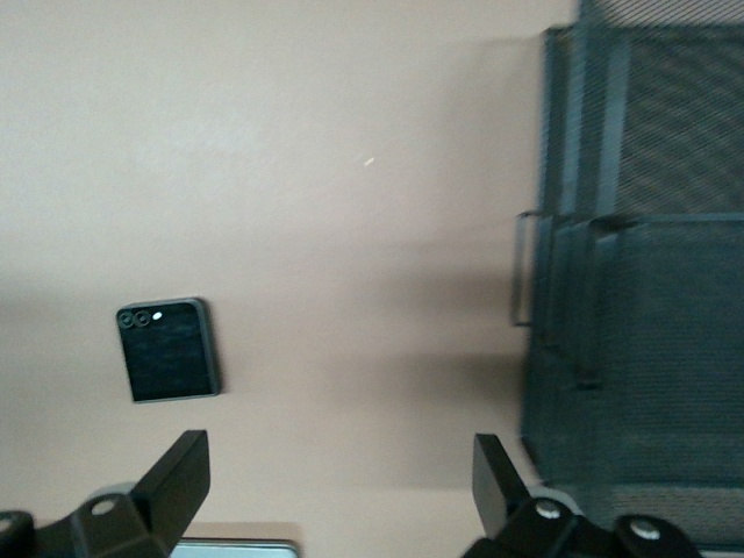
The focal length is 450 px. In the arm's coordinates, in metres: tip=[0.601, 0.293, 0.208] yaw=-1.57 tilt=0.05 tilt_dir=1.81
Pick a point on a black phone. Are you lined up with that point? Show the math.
Black phone: pixel (166, 334)
Spot straight below the gripper: (371, 321)
Error right in the image ≈ -0.169 m
Error up in the image ≈ -0.010 m
Image right, in the arm's axes = (cos(yaw), sin(yaw)) = (cos(-1.57), sin(-1.57)) = (0.001, -1.000)
Image up, in the arm's axes = (-sin(yaw), cos(yaw)) = (1.000, 0.001)
Move = error right × image right + error up × image up = -0.169 × (0.001, -1.000) + (-0.010) × (1.000, 0.001) = (-0.010, 0.169) m
Goal = tip + move = (0.601, 0.293) + (-0.010, 0.169) = (0.591, 0.462) m
Distance to move = √((-0.010)² + 0.169²) = 0.169 m
Lined up (within 0.02 m)? 0.169 ≥ 0.02, so no
